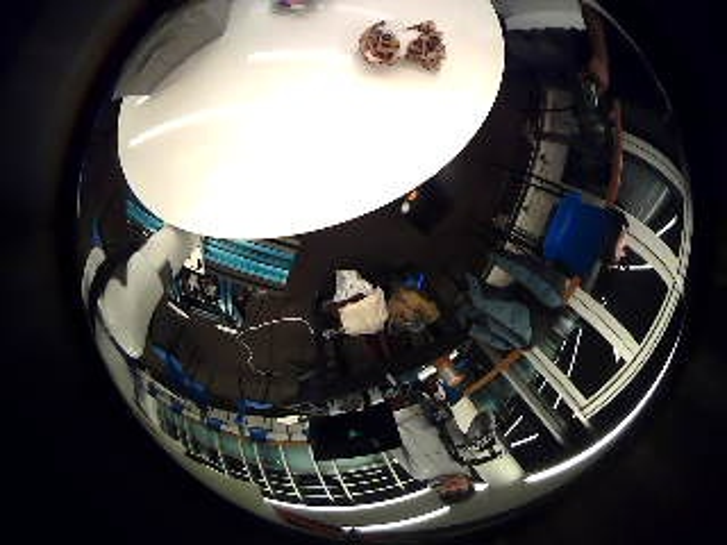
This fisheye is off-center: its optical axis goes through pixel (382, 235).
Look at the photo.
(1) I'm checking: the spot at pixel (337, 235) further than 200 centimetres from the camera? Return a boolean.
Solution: false
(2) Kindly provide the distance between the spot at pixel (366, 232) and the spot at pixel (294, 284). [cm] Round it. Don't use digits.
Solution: sixty-seven centimetres
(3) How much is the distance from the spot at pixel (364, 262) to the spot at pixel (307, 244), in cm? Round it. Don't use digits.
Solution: forty-four centimetres
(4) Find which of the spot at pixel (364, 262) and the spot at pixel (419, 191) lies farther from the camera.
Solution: the spot at pixel (364, 262)
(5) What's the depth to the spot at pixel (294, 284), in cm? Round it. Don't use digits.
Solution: one hundred thirteen centimetres
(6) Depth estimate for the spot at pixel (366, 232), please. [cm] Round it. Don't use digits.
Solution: one hundred eighteen centimetres
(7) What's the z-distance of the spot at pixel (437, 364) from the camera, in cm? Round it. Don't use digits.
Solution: sixty-eight centimetres
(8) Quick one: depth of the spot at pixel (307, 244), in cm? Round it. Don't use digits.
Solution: one hundred five centimetres
